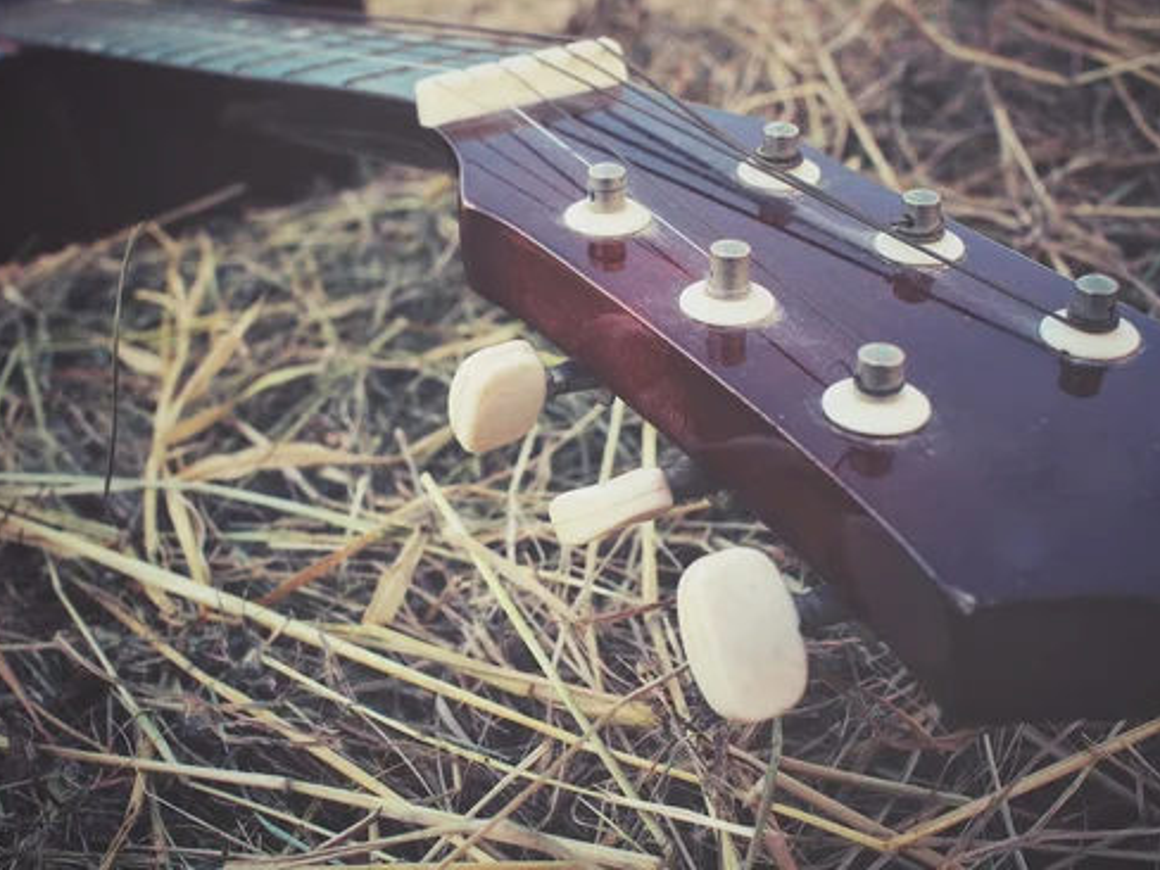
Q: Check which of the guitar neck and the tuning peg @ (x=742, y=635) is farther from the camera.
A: guitar neck
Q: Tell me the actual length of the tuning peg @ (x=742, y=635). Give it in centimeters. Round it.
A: 2
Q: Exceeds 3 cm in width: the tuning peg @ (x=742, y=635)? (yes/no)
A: no
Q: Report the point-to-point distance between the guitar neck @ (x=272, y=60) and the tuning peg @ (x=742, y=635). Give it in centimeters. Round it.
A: 21
